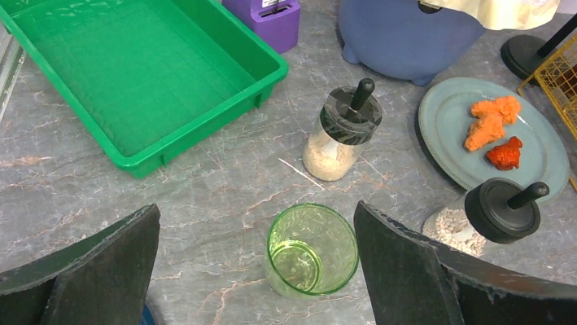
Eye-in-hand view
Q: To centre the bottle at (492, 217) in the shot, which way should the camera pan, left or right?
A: Right
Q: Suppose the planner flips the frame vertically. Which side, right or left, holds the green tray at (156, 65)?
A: Left
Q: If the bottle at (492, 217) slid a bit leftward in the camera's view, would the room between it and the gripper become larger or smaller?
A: Smaller
